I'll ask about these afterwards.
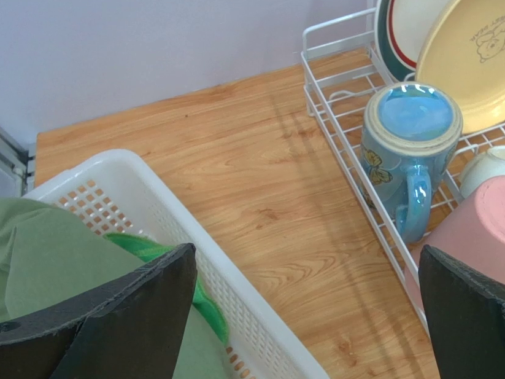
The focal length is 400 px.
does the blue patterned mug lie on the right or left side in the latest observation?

right

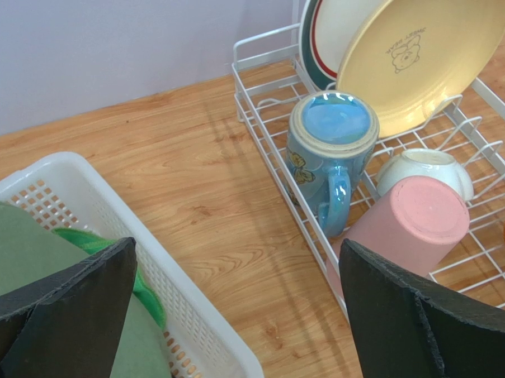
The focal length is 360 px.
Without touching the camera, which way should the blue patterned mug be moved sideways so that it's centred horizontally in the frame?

left

